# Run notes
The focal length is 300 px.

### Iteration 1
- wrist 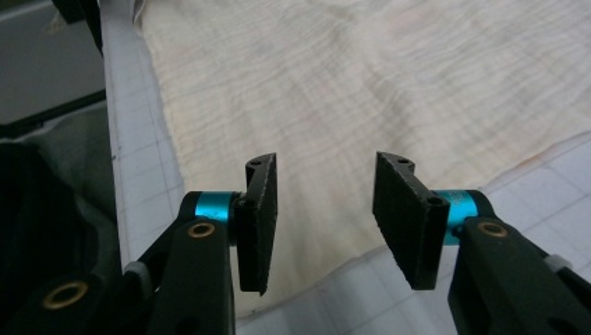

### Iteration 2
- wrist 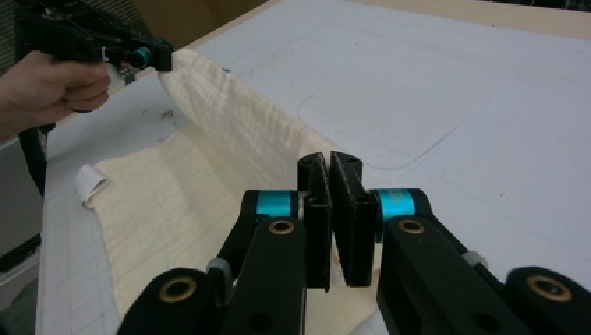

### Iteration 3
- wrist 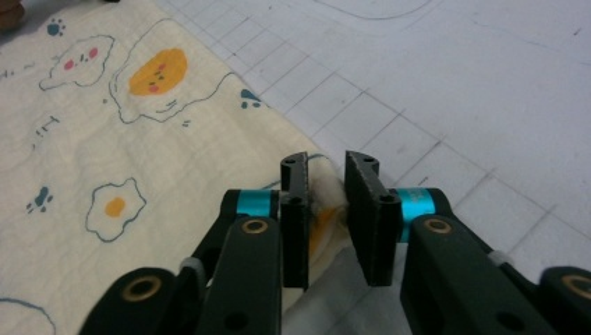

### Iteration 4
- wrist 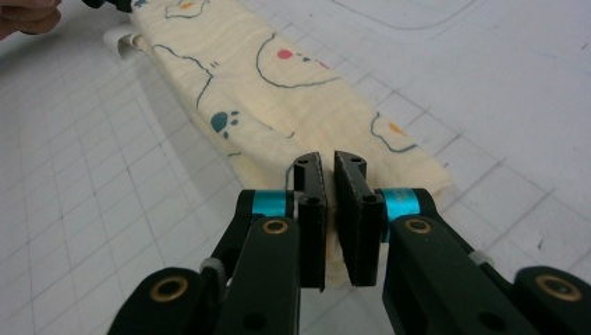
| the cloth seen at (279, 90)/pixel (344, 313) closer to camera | Pixel (344, 313) |
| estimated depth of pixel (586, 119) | 4.8 inches |
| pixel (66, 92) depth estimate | 10.0 inches |
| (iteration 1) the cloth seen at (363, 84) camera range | 7.3 inches |
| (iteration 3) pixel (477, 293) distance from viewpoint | 1.9 inches |
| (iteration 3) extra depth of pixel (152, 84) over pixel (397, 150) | 2.2 inches |
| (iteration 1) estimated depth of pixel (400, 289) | 4.5 inches |
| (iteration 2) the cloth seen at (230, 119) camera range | 9.2 inches |
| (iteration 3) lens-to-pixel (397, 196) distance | 2.9 inches |
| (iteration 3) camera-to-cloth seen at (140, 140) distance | 6.2 inches |
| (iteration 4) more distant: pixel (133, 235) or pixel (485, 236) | Pixel (133, 235) |
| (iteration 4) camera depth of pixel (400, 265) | 2.6 inches |
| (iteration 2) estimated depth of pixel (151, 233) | 10.2 inches |
